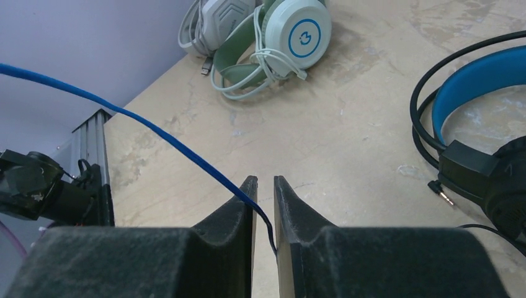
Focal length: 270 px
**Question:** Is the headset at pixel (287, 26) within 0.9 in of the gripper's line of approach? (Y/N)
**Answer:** N

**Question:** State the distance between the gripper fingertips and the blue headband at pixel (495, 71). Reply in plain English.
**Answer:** approx 10 in

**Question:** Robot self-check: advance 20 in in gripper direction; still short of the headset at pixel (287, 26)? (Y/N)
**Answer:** N

